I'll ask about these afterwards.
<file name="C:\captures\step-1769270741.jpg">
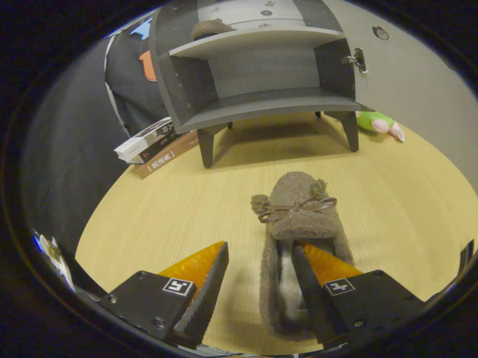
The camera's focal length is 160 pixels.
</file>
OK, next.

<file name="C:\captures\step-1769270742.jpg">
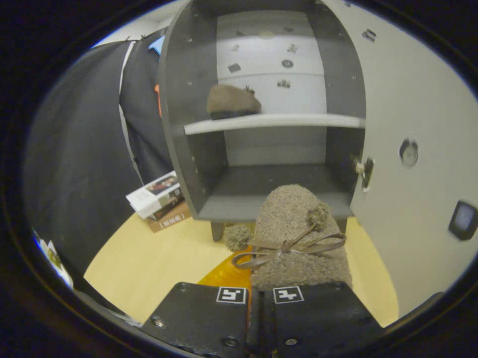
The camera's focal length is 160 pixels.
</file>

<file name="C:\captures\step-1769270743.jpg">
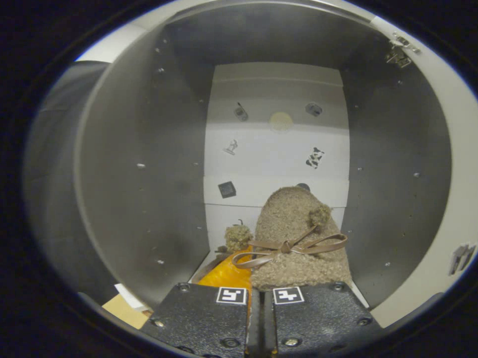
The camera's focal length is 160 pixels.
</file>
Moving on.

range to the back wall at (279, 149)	0.35m
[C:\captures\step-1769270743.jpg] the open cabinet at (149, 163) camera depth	0.20m
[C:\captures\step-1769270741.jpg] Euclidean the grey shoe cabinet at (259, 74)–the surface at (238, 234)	0.50m
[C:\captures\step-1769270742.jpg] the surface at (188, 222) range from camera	0.51m
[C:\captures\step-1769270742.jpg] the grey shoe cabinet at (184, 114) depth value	0.28m
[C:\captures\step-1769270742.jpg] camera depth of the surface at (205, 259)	0.36m
